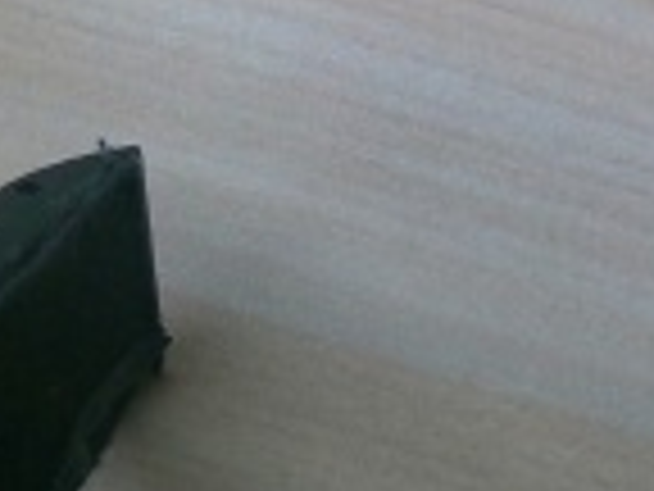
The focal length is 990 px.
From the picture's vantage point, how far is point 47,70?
12.2 centimetres

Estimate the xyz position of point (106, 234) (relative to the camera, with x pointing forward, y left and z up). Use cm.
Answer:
(8.0, 1.6, 0.1)

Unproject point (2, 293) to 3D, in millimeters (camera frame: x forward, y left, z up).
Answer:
(66, 20, -3)

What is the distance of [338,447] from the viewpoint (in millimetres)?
99

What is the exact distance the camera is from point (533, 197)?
10.6cm

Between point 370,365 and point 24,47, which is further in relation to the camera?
point 24,47

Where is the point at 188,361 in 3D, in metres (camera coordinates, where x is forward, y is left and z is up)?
(0.105, 0.013, -0.011)

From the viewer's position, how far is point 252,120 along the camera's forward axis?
0.115 meters

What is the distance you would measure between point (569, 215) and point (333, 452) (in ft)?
0.112

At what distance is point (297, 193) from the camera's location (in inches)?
4.35

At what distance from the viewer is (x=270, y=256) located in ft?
0.355

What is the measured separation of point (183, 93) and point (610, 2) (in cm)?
5.2

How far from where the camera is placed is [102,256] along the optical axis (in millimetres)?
79

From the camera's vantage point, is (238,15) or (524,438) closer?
(524,438)

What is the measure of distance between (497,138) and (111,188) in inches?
1.84

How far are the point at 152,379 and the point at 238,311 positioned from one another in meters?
0.011

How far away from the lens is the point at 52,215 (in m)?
0.075

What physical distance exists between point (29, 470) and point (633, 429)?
0.055 meters

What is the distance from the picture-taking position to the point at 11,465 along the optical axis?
0.219 feet
